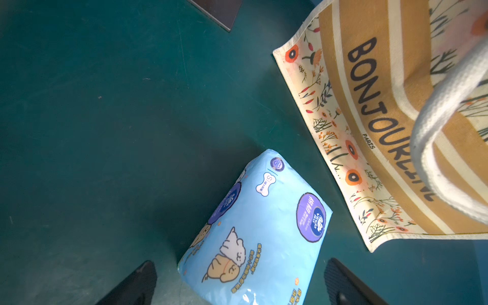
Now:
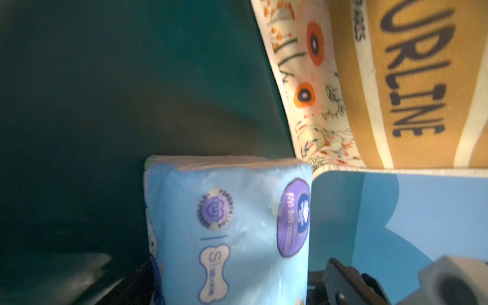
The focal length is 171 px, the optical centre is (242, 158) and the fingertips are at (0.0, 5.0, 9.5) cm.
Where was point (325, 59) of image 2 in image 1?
[359, 156]
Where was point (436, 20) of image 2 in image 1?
[407, 139]
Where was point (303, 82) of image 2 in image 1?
[351, 169]
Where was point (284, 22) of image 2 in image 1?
[332, 139]
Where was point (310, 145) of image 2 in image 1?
[368, 214]
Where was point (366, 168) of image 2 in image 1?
[429, 235]
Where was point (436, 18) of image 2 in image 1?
[406, 139]
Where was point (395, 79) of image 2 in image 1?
[402, 164]
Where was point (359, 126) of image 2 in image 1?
[397, 194]
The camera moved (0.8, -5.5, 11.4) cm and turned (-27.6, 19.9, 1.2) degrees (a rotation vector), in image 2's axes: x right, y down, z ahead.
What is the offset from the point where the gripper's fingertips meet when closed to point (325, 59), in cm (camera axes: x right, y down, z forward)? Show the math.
Same point in image 1: (359, 156)
Lens distortion: small
Without the rotation = (359, 156) rotated by (27.6, -19.9, -1.2) degrees = (293, 71)
Disparity in x = 293 - 325 = -32 px
Pixels from centre = 293 - 242 = 51 px
Depth = (focal length * move right - pixels from centre * move ahead) / disparity = (171 * 0.8 - 51 * 11.4) / (-32) = (136.8 - 581.4) / (-32) = -444.6 / (-32) = 13.9 cm
Right of the camera ~ 6.8 cm
Down from the camera ~ -7.6 cm
From the fingertips = (right, down, depth) - fingertips = (6.8, -7.6, 13.9) - (0.0, 5.0, 9.5) = (6.8, -12.6, 4.4) cm
Between the fingers? no
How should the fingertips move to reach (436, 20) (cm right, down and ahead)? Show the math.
Same point in image 1: (407, 139)
Lens distortion: small
Without the rotation = (407, 139) rotated by (27.6, -19.9, -1.2) degrees = (334, 57)
Disparity in x = 334 - 436 = -102 px
Pixels from centre = 334 - 242 = 92 px
Depth = (focal length * move right - pixels from centre * move ahead) / disparity = (171 * 0.8 - 92 * 11.4) / (-102) = (136.8 - 1048.8) / (-102) = -912 / (-102) = 8.9 cm
Right of the camera ~ 10.1 cm
Down from the camera ~ -6.8 cm
From the fingertips = (right, down, depth) - fingertips = (10.1, -6.8, 8.9) - (0.0, 5.0, 9.5) = (10.1, -11.8, -0.6) cm
Between the fingers? no
